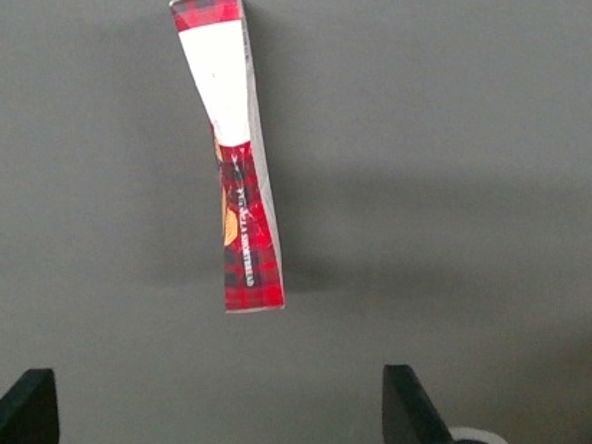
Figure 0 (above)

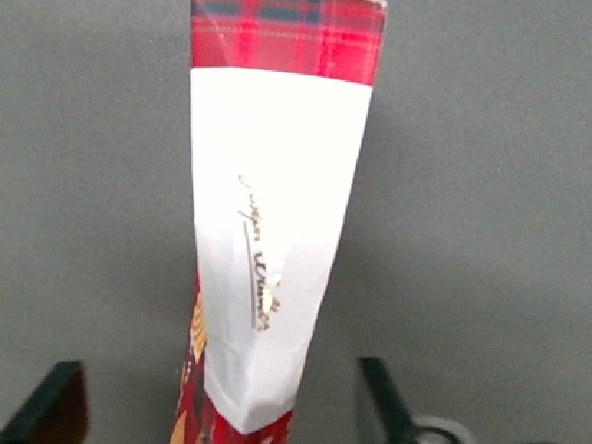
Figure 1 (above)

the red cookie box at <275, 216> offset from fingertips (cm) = 1.5 right, 5.6 up, 4.5 back
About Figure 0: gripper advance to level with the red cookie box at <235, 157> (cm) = 20.7
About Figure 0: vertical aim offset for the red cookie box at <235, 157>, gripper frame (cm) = 4.3 up
